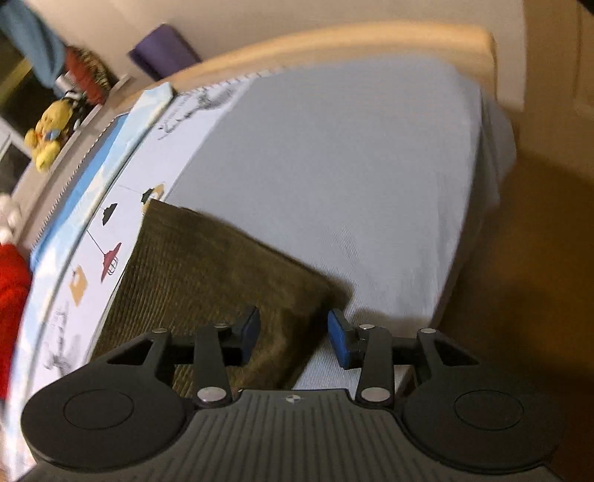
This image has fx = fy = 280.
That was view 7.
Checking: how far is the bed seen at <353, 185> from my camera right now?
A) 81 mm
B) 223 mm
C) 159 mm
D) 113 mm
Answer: B) 223 mm
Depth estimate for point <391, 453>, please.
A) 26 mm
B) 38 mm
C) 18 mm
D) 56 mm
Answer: B) 38 mm
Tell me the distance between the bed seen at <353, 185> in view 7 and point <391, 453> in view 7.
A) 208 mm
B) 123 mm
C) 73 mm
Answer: A) 208 mm
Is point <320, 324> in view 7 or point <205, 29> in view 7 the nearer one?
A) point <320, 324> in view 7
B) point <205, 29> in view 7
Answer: A) point <320, 324> in view 7
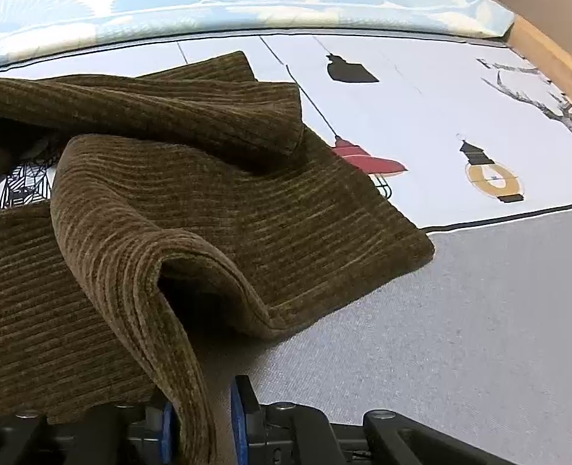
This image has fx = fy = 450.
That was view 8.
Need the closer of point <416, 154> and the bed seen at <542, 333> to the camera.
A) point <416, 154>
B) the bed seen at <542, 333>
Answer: B) the bed seen at <542, 333>
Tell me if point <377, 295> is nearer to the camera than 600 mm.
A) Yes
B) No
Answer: A) Yes
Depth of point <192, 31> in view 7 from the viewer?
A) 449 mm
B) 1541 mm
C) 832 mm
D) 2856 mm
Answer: C) 832 mm
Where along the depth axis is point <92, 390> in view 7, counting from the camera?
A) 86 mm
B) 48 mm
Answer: B) 48 mm
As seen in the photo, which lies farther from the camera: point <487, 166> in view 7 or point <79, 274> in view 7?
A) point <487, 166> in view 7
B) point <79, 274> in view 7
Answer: B) point <79, 274> in view 7
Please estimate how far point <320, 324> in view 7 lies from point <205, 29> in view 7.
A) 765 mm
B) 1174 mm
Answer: B) 1174 mm
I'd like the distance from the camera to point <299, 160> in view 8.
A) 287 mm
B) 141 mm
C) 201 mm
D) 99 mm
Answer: A) 287 mm
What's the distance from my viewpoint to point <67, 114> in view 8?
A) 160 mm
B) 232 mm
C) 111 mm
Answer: B) 232 mm
